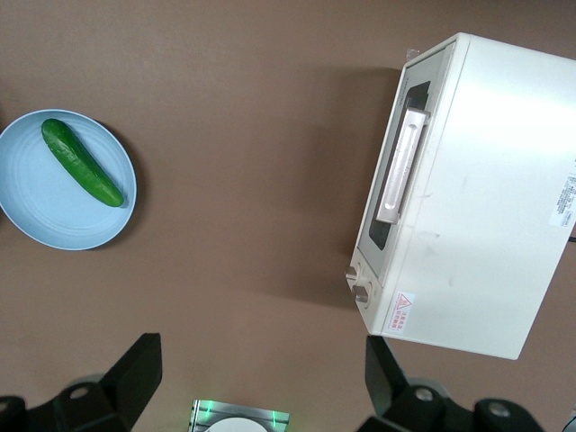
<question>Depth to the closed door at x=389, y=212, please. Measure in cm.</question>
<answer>Close to 41.1 cm.</answer>
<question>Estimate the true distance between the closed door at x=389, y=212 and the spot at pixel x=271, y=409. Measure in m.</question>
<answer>approx 0.515 m</answer>
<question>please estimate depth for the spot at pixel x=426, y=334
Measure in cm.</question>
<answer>It's about 43.2 cm away.</answer>
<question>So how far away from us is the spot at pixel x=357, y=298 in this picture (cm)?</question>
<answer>Approximately 46.2 cm.</answer>
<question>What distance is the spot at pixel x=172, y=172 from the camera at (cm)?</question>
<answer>Depth: 58.1 cm.</answer>
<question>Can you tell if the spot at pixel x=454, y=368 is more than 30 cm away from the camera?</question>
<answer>Yes</answer>
